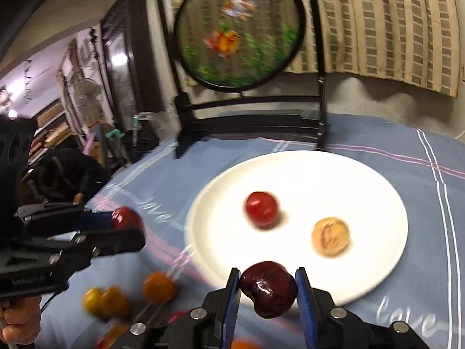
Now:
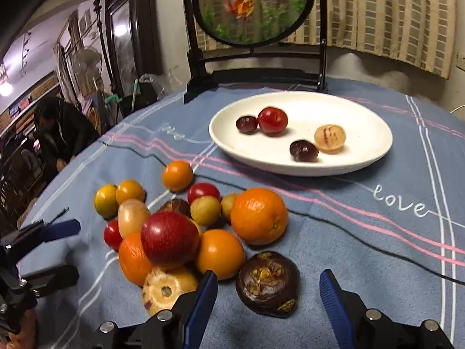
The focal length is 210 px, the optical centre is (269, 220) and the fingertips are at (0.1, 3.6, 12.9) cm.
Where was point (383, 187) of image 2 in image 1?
[391, 298]
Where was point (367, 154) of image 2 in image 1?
[379, 264]
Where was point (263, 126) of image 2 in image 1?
[252, 218]
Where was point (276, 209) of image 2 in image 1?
out of view
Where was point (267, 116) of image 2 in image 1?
[254, 206]
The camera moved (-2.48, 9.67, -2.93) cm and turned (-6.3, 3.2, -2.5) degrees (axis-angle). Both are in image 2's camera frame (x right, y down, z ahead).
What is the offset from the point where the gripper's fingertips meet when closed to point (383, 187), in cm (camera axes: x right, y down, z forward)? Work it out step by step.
In image 1: (391, 298)
Lens distortion: too large to triangulate
Depth ≈ 20.7 cm
Right of the camera ≈ 12.7 cm
Down from the camera ≈ -3.7 cm
Offset = (right, down, depth) - fingertips = (12.7, -3.7, 20.7) - (0.1, 3.6, 12.9) = (12.6, -7.3, 7.8) cm
Between the fingers? no
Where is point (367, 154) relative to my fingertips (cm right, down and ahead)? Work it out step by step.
In image 1: (379, 264)
Lens distortion: too large to triangulate
Depth ≈ 23.0 cm
Right of the camera ≈ 12.1 cm
Down from the camera ≈ -8.1 cm
Offset = (right, down, depth) - fingertips = (12.1, -8.1, 23.0) - (0.1, 3.6, 12.9) = (12.0, -11.7, 10.1) cm
Between the fingers? no
